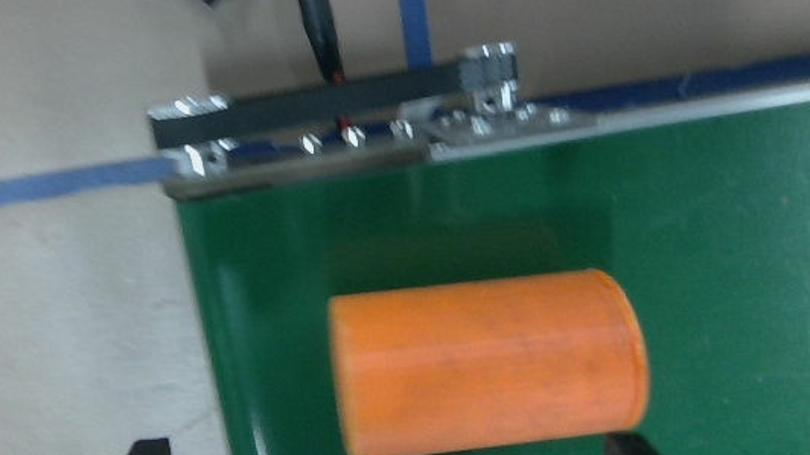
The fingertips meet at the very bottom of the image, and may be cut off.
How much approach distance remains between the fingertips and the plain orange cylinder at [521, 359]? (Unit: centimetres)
4 centimetres.
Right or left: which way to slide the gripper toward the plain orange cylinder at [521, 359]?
Right.
